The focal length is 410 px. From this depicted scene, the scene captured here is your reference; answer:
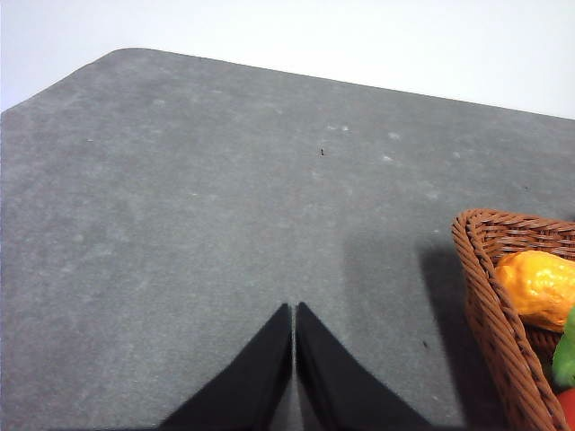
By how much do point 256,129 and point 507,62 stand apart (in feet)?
1.524

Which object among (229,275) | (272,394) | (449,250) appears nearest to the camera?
(272,394)

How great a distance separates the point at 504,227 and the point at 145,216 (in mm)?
277

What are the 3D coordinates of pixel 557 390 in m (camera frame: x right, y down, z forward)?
(0.135, 0.091, 0.213)

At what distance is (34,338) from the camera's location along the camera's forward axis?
0.765 feet

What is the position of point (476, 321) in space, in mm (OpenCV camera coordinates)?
(114, 69, 264)

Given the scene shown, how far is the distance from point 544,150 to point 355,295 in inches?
17.82

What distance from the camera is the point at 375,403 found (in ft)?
0.243

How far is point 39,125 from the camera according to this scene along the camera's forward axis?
432mm

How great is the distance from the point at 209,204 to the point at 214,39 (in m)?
0.438

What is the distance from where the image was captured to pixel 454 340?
0.913ft

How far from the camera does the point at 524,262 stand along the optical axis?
0.852 ft

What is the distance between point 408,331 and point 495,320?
0.078 metres

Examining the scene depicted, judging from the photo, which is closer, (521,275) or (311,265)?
(521,275)

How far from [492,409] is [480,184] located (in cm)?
29.4

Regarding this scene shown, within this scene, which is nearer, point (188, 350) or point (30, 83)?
point (188, 350)

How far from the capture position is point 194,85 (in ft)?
1.961

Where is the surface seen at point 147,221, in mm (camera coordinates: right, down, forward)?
(-123, 5, 333)

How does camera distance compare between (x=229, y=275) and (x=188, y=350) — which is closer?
(x=188, y=350)

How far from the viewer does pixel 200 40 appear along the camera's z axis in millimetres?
692

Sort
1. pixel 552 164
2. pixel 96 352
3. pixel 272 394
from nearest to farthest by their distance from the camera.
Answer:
pixel 272 394
pixel 96 352
pixel 552 164

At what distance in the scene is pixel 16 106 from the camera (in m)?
0.457

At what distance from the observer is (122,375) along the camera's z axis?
22.3cm
